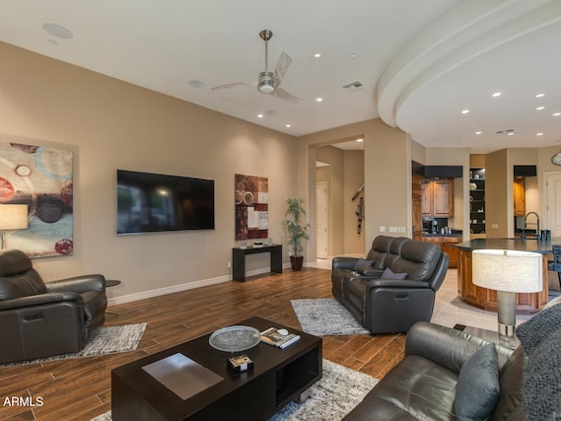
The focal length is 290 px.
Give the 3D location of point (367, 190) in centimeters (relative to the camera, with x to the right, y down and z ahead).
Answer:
(202, -46, 669)

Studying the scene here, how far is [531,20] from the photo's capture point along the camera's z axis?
2582 mm

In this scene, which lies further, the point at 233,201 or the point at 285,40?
the point at 233,201

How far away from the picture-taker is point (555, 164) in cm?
758

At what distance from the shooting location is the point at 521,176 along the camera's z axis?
818 cm

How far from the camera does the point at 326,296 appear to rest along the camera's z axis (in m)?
5.01

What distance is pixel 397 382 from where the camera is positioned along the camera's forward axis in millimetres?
1687

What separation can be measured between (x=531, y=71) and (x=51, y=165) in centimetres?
625

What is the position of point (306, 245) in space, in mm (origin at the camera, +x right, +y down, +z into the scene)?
(690, 921, 7742)

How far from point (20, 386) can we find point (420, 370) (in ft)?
10.3

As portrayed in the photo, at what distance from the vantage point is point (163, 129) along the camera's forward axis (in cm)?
525

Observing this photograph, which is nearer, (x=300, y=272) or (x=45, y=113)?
(x=45, y=113)

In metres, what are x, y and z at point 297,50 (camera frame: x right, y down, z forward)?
(0.23, -2.13, 3.87)

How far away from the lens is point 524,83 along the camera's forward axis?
369 cm

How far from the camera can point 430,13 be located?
3122mm

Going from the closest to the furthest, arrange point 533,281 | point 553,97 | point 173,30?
point 533,281, point 173,30, point 553,97

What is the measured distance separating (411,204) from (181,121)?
203 inches

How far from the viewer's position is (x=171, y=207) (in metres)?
5.24

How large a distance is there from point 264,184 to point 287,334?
16.1 ft

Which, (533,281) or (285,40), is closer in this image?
(533,281)

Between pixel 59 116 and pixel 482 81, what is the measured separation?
225 inches

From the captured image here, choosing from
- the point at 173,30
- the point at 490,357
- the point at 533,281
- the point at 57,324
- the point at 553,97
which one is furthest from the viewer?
the point at 553,97

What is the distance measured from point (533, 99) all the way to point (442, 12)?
2366mm
